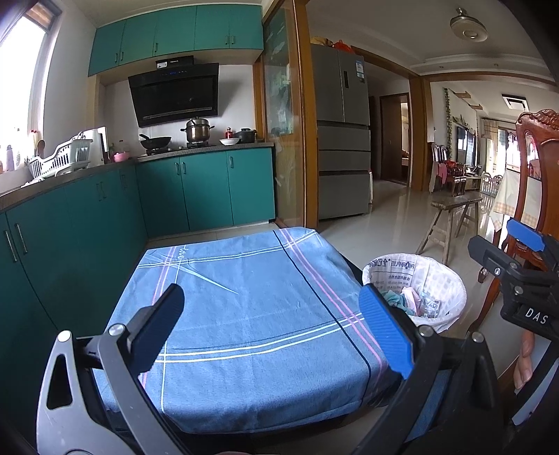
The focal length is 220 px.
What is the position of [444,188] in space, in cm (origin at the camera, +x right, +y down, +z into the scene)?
(346.6, -73.2, 321.5)

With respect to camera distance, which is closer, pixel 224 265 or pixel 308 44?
pixel 224 265

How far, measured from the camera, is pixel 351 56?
1600mm

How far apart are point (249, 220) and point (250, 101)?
1.361 m

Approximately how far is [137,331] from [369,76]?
16.440 feet

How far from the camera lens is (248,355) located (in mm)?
275

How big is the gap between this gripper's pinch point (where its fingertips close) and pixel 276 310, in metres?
0.263

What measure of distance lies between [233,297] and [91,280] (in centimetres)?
84.2

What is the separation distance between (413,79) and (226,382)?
5.006 m

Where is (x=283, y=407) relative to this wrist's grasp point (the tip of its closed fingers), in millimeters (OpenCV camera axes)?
(16, 198, 69)

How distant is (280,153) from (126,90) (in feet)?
6.229

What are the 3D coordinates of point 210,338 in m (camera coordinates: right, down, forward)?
(-0.097, 0.183, 0.302)

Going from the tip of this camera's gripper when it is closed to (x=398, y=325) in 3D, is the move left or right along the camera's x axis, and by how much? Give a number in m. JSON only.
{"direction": "right", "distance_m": 0.053}

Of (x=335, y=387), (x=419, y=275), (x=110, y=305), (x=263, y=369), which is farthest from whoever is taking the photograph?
(x=110, y=305)

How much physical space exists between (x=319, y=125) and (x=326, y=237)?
3.324ft

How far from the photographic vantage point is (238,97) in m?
2.093

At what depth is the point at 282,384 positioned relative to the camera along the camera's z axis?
224 millimetres

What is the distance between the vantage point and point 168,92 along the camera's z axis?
1641mm

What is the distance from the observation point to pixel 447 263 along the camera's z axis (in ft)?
3.858

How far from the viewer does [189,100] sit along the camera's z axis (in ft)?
5.945

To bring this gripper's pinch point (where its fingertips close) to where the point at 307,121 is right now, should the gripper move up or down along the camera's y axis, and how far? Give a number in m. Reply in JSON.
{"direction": "up", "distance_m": 0.756}

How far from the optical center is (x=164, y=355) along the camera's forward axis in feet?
0.850

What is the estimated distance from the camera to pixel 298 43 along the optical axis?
1.112 metres

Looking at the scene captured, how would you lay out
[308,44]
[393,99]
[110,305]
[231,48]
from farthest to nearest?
[393,99]
[231,48]
[308,44]
[110,305]

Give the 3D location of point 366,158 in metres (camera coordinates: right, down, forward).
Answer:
(1.011, -0.708, 2.035)

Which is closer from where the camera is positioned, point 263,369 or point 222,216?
point 263,369
